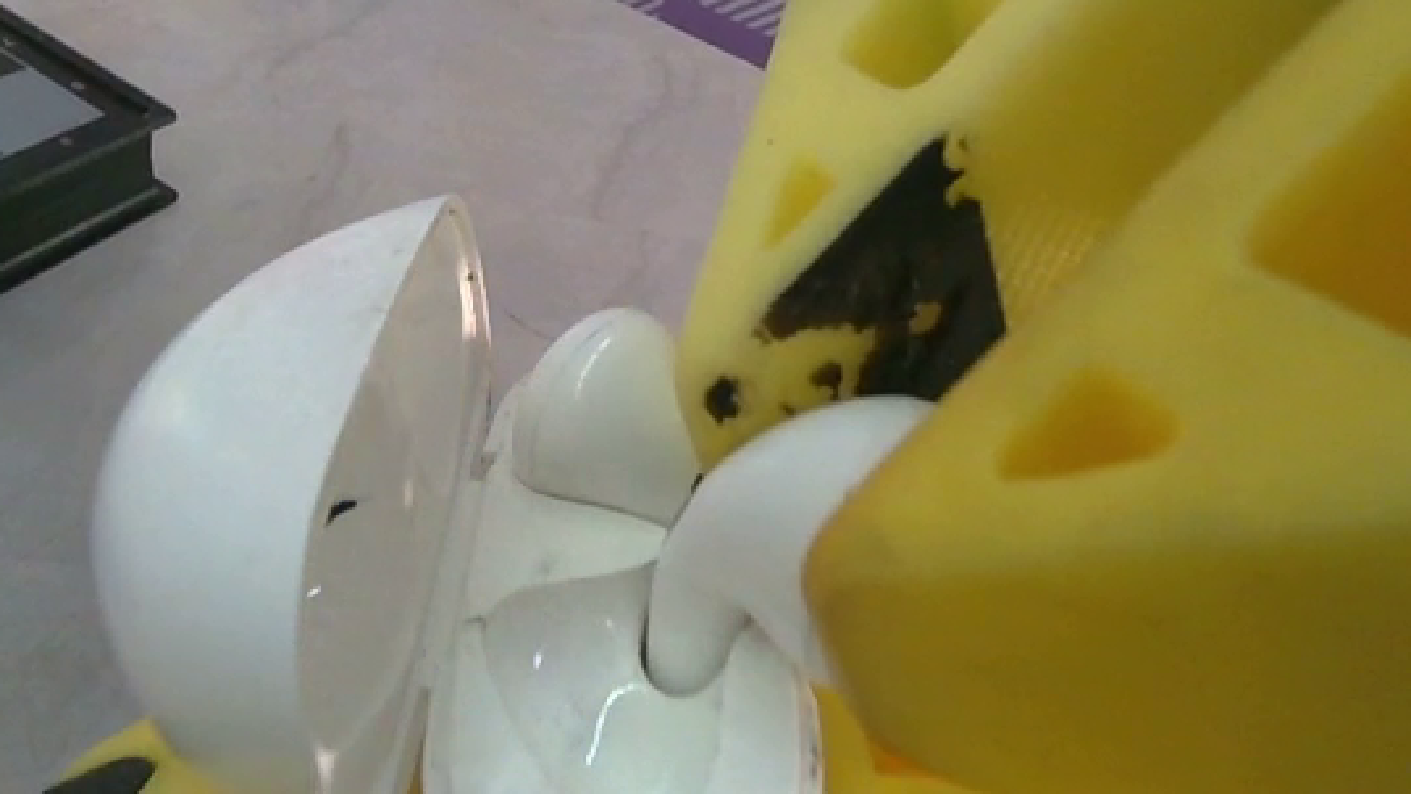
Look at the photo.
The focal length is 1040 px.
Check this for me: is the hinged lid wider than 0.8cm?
yes
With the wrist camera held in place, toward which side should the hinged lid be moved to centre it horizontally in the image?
right
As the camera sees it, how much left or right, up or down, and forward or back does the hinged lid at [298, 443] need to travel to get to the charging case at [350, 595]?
0.2cm right, 0.8cm down, 0.1cm forward
